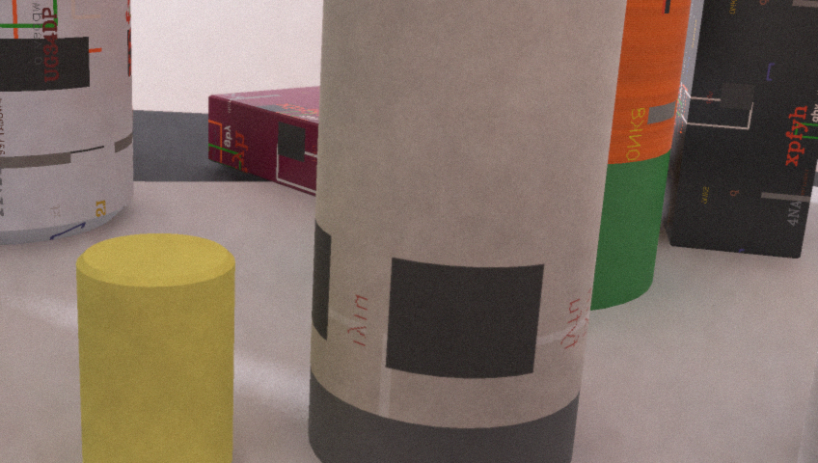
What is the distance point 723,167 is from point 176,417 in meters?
0.215

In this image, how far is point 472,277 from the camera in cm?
16.5

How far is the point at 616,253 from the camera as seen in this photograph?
10.75 inches

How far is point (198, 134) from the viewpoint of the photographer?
18.40 inches

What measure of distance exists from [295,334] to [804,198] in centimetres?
17.5

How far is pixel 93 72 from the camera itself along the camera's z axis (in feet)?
0.969

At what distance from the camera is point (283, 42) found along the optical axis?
301.7 cm

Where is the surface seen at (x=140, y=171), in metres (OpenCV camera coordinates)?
(-0.103, -0.023, 0.396)

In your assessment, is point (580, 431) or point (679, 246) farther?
point (679, 246)

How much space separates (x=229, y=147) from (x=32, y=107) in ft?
0.399

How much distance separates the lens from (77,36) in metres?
0.288

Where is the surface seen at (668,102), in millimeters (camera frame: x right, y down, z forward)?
(69, -34, 274)

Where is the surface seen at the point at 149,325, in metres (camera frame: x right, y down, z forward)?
(-0.041, 0.015, 0.163)

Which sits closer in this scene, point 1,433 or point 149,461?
point 149,461

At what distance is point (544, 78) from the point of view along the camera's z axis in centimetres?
15.8

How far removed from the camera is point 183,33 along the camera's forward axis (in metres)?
3.034

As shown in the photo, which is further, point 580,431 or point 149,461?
point 580,431

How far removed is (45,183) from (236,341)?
0.090m

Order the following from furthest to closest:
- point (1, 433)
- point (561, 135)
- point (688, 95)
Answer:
point (688, 95) → point (1, 433) → point (561, 135)

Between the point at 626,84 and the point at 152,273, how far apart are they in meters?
0.141

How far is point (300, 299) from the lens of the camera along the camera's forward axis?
0.269 meters

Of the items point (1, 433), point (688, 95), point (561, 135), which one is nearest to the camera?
point (561, 135)
